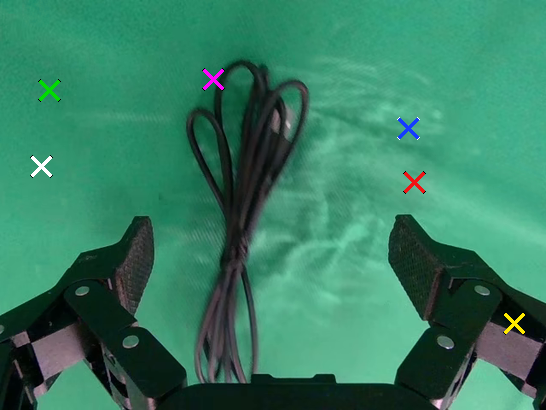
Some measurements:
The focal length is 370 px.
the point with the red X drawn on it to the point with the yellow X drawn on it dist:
92 mm.
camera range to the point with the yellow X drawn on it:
99 mm.
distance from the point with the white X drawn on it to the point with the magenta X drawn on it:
76 mm.
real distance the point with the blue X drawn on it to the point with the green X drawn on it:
151 mm.
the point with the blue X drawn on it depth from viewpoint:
174 mm.
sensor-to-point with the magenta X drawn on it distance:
148 mm.
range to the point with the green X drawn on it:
134 mm.
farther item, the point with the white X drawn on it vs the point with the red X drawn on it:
The point with the red X drawn on it.
